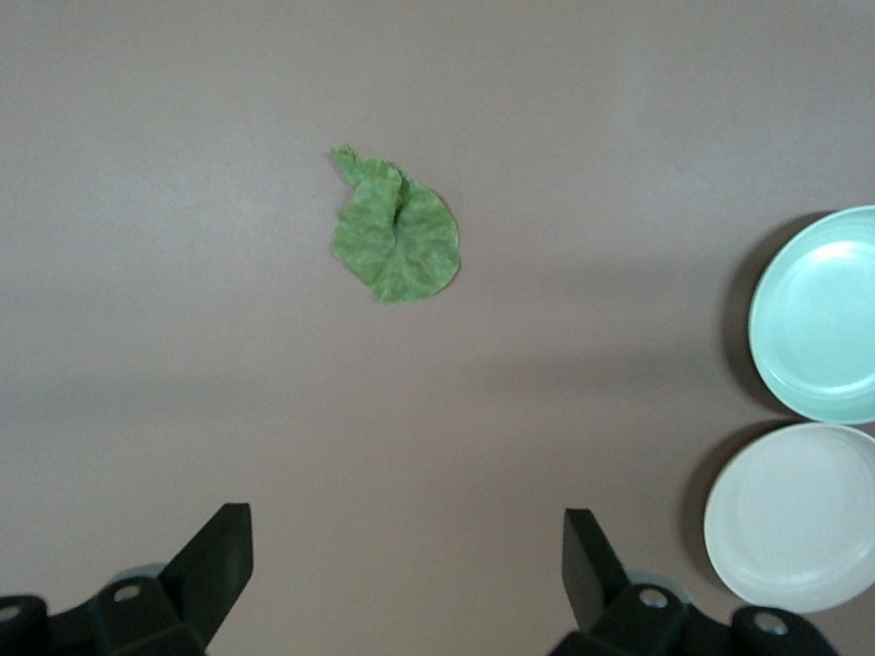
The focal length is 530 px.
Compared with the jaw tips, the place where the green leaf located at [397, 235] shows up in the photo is higher.
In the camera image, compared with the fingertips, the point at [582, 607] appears lower.
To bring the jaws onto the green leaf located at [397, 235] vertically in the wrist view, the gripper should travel 12.2cm up.
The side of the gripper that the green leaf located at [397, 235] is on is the left.
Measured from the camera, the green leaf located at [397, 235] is 47.4cm away.
